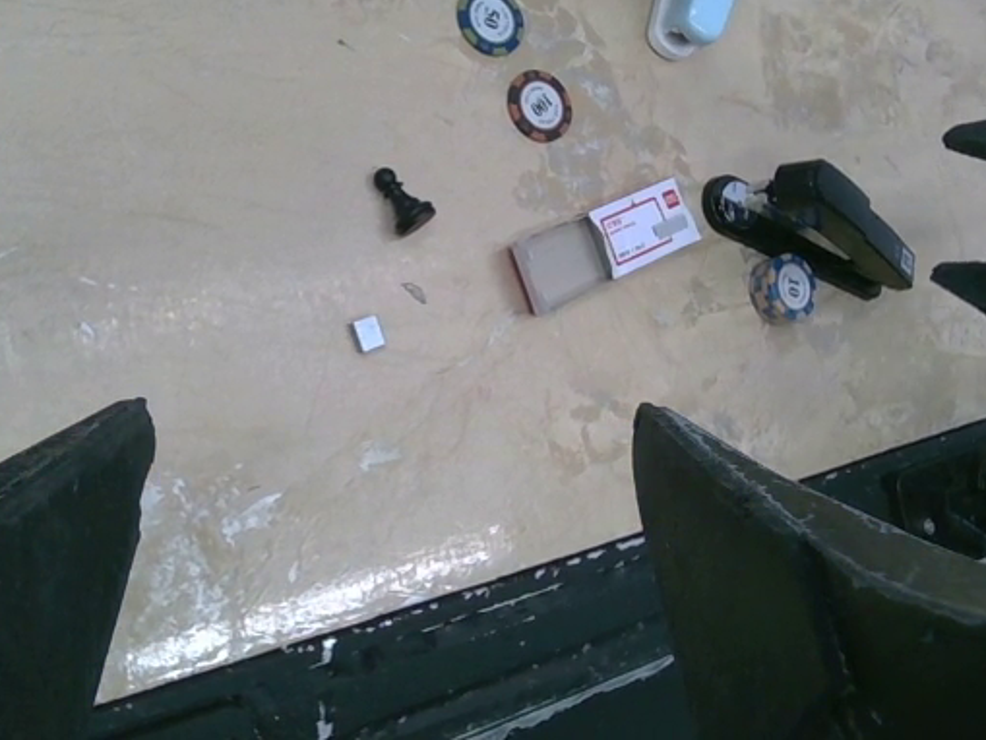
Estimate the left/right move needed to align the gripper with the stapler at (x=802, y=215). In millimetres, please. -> 216 to the right
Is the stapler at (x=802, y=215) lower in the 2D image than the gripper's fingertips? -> no
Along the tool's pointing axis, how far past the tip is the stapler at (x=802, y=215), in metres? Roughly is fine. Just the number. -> 0.26
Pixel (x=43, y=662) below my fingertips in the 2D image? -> yes
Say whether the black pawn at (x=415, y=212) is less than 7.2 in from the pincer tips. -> no
